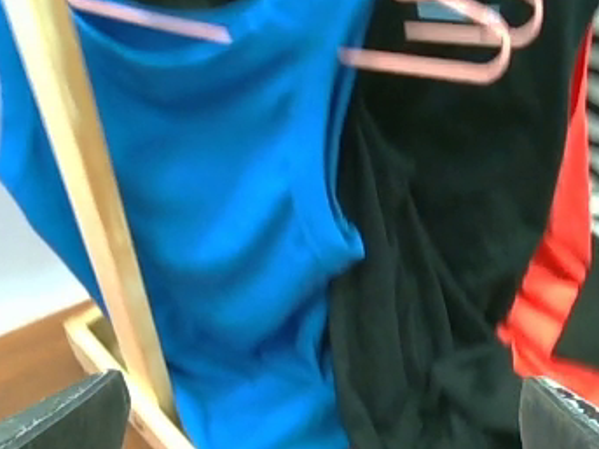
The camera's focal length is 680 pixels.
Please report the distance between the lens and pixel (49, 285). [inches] 29.8
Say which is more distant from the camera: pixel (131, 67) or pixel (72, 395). pixel (131, 67)
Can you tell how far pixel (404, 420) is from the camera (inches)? 22.0
